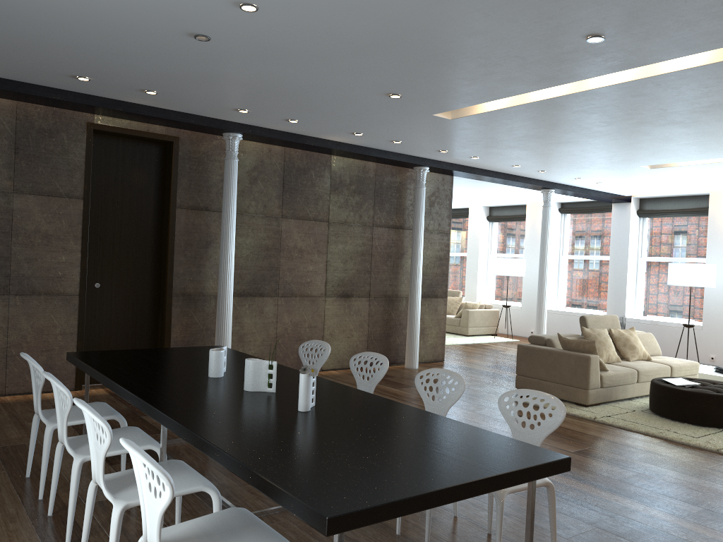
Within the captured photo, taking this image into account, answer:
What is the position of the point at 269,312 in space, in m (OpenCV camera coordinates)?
(-1.16, 0.52, 7.89)

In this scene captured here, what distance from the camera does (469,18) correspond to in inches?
150

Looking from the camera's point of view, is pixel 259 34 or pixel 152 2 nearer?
pixel 152 2

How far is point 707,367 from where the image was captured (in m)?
9.25

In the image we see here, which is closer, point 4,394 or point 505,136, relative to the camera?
point 4,394

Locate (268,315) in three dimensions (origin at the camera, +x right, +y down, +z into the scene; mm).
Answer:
(-1169, 556, 7882)

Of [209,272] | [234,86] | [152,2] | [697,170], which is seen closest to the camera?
[152,2]

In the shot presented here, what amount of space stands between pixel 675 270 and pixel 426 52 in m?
7.45

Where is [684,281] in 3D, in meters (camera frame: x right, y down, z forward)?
(5.14, 0.17, 9.97)

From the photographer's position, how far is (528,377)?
7.48 m

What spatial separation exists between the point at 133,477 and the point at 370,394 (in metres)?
1.33

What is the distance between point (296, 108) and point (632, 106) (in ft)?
10.3

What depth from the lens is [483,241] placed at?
1519 centimetres

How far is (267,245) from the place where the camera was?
7831mm

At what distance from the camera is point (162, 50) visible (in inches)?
184

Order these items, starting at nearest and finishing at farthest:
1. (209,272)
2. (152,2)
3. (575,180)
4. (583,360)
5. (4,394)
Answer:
1. (152,2)
2. (4,394)
3. (583,360)
4. (209,272)
5. (575,180)

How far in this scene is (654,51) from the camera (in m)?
4.22

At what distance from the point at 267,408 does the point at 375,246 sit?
5.86 meters

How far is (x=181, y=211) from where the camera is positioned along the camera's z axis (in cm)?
715

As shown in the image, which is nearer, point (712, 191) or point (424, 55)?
point (424, 55)

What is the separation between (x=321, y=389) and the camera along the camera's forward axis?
11.9ft

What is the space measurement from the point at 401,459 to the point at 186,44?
347 cm

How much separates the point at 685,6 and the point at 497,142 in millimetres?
3973
